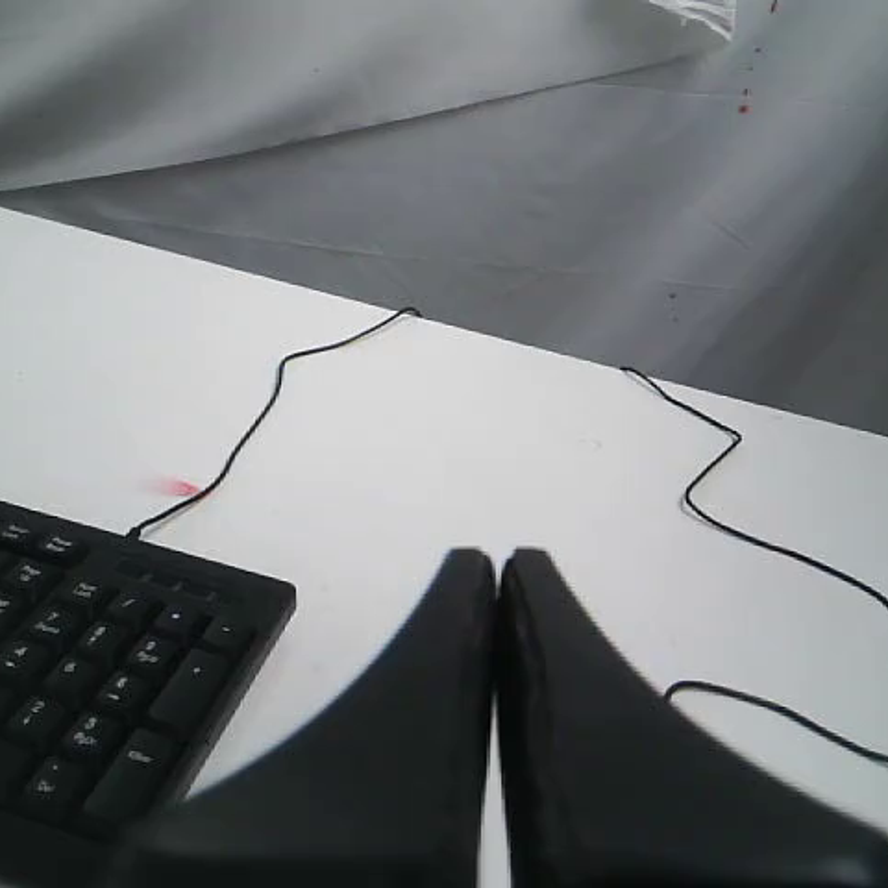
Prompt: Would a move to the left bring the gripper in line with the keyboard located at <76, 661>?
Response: yes

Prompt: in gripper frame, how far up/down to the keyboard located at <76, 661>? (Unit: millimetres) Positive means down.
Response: 127

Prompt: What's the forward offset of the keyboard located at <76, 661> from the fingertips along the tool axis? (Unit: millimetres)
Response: 176

